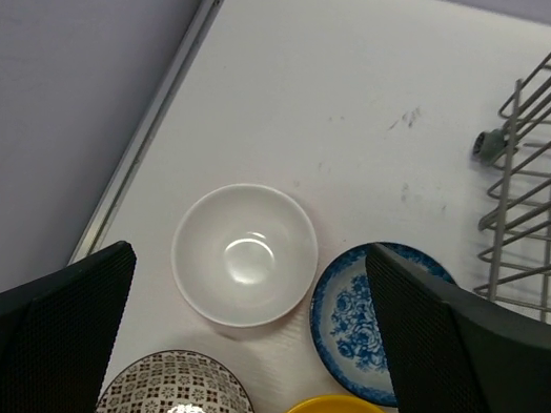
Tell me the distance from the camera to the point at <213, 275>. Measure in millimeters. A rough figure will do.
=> 375 millimeters
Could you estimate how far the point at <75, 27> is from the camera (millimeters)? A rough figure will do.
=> 332 millimeters
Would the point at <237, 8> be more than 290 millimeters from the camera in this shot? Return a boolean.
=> True
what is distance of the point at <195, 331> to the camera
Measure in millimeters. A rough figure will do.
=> 359 millimeters
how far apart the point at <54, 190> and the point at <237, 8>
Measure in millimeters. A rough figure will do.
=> 299 millimeters
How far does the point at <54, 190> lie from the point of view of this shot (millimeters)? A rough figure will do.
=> 366 millimeters
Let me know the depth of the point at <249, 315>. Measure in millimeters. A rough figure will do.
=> 341 millimeters
